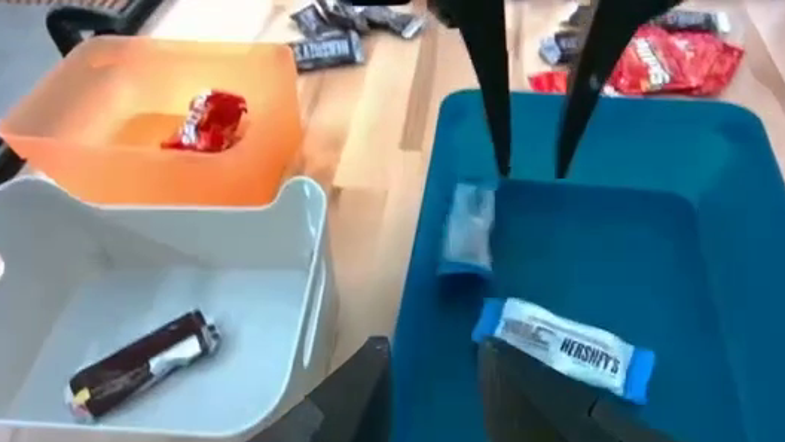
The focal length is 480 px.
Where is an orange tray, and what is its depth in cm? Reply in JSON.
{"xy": [88, 125], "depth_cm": 39.0}
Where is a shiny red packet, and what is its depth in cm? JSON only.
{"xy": [204, 134], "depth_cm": 35.8}
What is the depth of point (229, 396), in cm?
26.6
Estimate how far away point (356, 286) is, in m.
0.31
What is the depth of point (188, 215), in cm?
28.3
